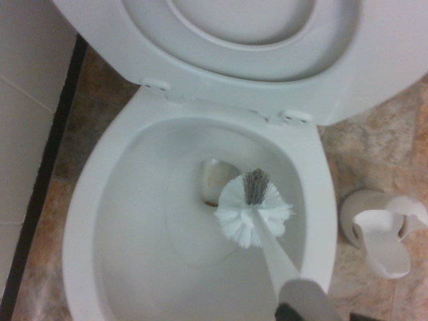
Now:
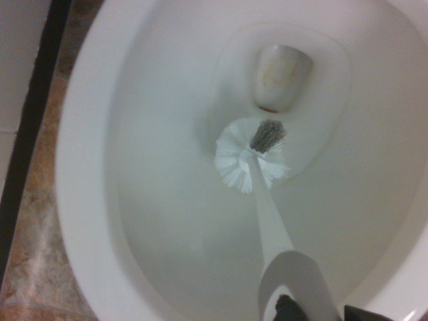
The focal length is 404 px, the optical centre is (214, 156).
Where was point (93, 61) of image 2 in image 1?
[87, 190]
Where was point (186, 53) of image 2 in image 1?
[147, 173]
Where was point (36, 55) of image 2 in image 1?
[40, 166]
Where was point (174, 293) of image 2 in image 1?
out of view
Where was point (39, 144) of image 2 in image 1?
[38, 231]
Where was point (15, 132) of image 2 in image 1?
[21, 224]
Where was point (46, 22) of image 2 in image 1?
[48, 142]
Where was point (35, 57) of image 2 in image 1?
[39, 167]
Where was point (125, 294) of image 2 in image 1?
out of view
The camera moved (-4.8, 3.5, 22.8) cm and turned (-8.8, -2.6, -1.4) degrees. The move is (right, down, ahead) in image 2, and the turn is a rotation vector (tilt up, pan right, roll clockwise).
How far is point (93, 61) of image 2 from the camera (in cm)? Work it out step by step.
Match in image 1: (87, 190)
Lens distortion: small
Without the rotation = (87, 190) rotated by (8.8, 2.6, 1.4) degrees = (107, 125)
Shift in y = 125 - 61 = 64 px
Pixels from centre = 125 - 156 = -31 px
Depth = (focal length * move down - pixels from centre * move ahead) / shift = (404 * 3.5 - (-31) * 22.8) / 64 = (1414 - (-706.8)) / 64 = 2120.8 / 64 = 33.1 cm
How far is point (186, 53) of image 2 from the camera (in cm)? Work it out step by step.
Match in image 1: (147, 173)
Lens distortion: small
Without the rotation = (147, 173) rotated by (8.8, 2.6, 1.4) degrees = (166, 109)
Shift in y = 109 - 53 = 56 px
Pixels from centre = 109 - 156 = -47 px
Depth = (focal length * move down - pixels from centre * move ahead) / shift = (404 * 3.5 - (-47) * 22.8) / 56 = (1414 - (-1071.6)) / 56 = 2485.6 / 56 = 44.4 cm
